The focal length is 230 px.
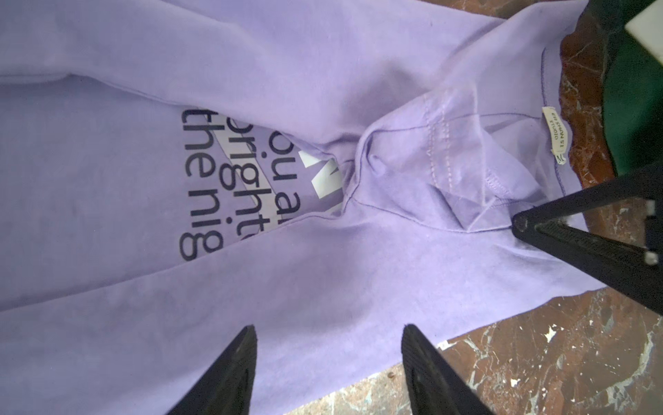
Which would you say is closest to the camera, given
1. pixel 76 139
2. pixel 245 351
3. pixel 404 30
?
pixel 245 351

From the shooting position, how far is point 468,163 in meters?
0.109

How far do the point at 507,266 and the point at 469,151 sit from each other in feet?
0.317

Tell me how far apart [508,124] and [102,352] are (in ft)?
0.909

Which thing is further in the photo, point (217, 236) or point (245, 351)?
point (217, 236)

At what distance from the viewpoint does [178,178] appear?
11.7 cm

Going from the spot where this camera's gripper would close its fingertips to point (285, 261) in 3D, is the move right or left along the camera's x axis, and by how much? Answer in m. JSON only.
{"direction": "left", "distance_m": 0.024}

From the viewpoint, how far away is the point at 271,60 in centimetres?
12.8

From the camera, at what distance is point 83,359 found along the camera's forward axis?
102 millimetres

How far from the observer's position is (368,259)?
143 millimetres

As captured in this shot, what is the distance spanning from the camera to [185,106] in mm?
121

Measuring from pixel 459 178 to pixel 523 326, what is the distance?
0.479 feet

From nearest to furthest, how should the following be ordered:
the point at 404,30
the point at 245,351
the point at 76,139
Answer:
the point at 245,351 → the point at 76,139 → the point at 404,30

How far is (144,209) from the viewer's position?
11.2 centimetres

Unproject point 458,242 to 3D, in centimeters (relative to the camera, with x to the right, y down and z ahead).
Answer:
(8.1, 2.1, 14.8)

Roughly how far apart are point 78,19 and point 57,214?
0.268 ft

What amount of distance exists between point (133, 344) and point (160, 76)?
0.119 m

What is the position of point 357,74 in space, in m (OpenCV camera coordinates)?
(0.016, -0.076, 0.142)

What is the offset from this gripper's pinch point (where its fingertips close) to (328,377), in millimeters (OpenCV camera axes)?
(-1, 39, 36)

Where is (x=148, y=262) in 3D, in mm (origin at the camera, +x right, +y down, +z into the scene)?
(-87, 25, 111)

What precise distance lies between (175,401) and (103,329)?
0.149ft

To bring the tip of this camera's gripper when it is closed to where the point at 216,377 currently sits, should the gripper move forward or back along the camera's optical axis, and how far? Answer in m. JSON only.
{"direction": "back", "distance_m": 0.027}

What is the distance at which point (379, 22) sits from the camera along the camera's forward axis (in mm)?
147

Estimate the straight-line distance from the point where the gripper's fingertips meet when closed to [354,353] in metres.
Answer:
0.053

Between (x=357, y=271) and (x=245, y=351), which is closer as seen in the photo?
(x=245, y=351)

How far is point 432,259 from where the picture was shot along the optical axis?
0.481ft

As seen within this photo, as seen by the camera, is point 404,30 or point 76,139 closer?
point 76,139
